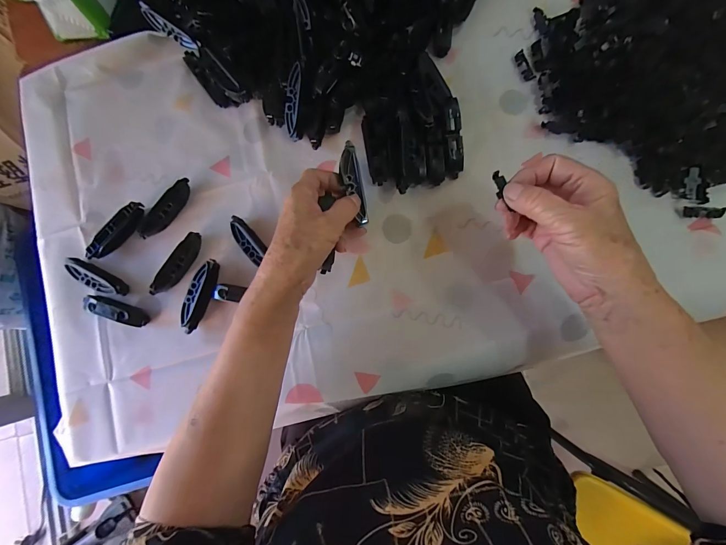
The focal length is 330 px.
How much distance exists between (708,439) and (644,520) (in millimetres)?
458

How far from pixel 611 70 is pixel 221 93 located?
412 mm

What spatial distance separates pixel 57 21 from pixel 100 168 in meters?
0.18

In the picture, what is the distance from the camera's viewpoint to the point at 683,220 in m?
0.33

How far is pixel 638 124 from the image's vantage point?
32.2cm

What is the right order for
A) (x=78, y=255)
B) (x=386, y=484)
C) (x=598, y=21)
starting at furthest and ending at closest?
(x=78, y=255) > (x=598, y=21) > (x=386, y=484)

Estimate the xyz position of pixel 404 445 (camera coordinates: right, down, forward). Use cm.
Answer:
(3.9, 16.3, 30.9)

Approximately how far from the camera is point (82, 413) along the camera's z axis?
0.36 metres

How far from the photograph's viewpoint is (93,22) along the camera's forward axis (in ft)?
1.27

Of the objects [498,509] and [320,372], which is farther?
[320,372]

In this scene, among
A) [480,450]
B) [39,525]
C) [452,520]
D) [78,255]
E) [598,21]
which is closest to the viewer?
[452,520]

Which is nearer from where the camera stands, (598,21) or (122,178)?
(598,21)

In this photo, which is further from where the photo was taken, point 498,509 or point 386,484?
point 386,484

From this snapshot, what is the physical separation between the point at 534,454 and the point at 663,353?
0.582 feet

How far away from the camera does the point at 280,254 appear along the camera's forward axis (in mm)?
270

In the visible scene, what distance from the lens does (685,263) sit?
0.33m

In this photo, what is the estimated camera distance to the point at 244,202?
0.37 m

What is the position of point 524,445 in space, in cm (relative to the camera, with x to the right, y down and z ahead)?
(17.2, 18.4, 34.8)

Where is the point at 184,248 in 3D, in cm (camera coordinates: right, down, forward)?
(-19.7, -2.7, 36.1)

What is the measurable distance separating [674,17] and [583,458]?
687mm

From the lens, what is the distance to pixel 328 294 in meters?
0.36

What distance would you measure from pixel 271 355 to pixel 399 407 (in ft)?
0.56

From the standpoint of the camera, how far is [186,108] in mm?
393
